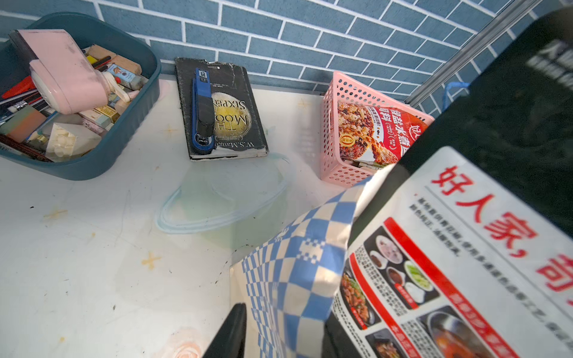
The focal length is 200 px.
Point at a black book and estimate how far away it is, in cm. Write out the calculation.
Location: (239, 134)
Endpoints: (182, 113), (254, 101)
Size in the image = sqrt((254 - 182)^2 + (113 - 101)^2) = 73 px
Actual size: about 14.5 cm
Distance = focal length * actual size / size in the image = 200 * 14.5 / 73 = 39.7 cm
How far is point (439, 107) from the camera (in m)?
0.680
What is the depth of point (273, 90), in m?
0.513
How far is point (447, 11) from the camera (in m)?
0.465
